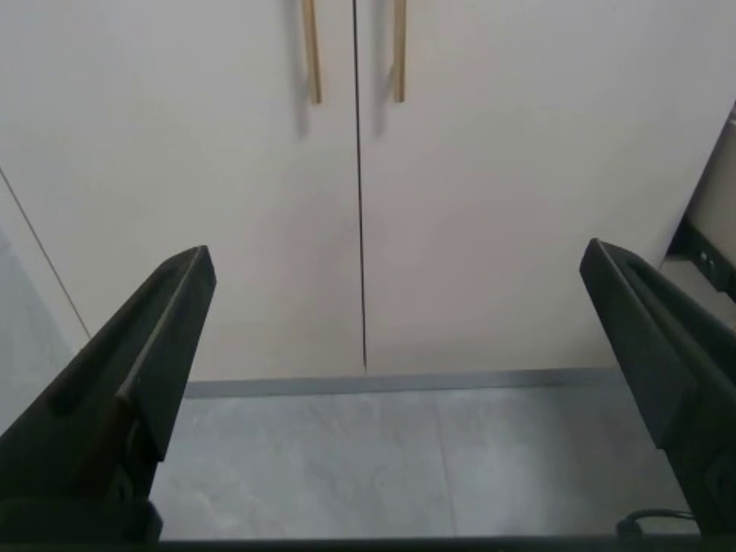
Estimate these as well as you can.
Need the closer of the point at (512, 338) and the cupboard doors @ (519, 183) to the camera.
cupboard doors @ (519, 183)

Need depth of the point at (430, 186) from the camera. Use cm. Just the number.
54.5

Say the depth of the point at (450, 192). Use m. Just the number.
0.550

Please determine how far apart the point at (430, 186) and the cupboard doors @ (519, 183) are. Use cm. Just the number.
9.7

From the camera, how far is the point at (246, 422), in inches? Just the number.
32.3

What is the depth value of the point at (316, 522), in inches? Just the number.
27.1

